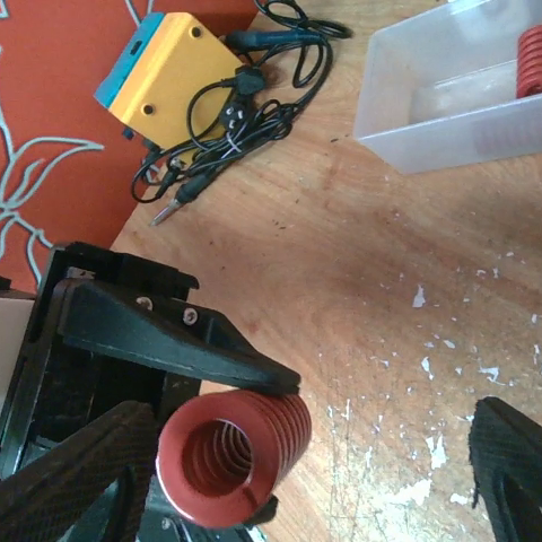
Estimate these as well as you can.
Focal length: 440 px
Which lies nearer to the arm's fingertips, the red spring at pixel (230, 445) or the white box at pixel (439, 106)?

The red spring

